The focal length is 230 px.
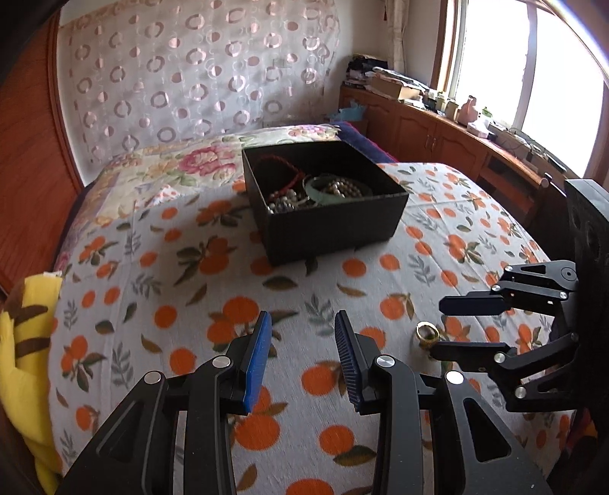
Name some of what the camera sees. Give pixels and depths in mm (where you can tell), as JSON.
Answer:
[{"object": "floral bedspread", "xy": [171, 168], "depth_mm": 865}, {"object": "black open box", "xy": [335, 225], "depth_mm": 182}, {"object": "orange-print cloth", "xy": [160, 289], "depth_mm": 172}, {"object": "yellow plush toy", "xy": [23, 343]}, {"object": "green bangle", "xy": [320, 189]}]

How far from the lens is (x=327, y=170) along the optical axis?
0.27 metres

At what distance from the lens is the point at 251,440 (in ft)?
0.35

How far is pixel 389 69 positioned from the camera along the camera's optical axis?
144.3cm

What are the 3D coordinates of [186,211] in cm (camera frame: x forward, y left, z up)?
(24.1, 13.5, 5.5)

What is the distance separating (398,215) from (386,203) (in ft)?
0.09

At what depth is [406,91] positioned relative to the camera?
1.26 metres

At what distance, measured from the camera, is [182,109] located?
1.38 metres

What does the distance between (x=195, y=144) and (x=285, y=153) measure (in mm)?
1077

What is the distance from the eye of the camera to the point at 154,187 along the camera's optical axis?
754 millimetres

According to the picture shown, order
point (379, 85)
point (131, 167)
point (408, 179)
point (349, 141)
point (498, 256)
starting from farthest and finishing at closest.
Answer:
1. point (379, 85)
2. point (349, 141)
3. point (131, 167)
4. point (408, 179)
5. point (498, 256)

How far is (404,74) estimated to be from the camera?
1.44m

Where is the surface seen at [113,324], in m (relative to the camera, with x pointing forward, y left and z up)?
(0.144, 0.161, -0.055)

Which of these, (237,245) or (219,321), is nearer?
(219,321)

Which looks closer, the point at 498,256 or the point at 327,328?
the point at 327,328

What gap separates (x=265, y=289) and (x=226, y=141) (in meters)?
1.13

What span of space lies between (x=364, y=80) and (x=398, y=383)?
88.01 inches

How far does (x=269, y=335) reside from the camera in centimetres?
10.8
